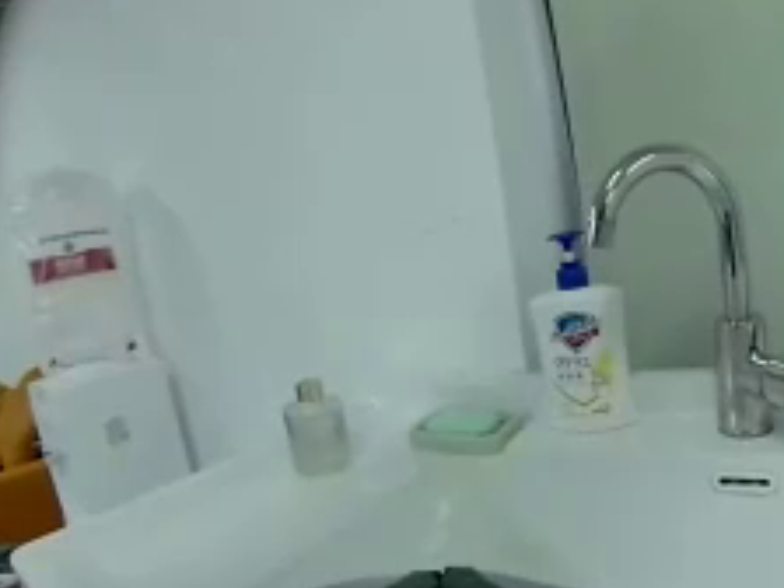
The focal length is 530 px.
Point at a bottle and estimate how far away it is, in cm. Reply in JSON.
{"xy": [572, 320], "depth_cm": 49.7}
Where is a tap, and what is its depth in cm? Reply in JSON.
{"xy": [761, 383], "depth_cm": 41.3}
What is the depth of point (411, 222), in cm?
70.9
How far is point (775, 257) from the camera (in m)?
0.575
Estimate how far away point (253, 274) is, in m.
0.961
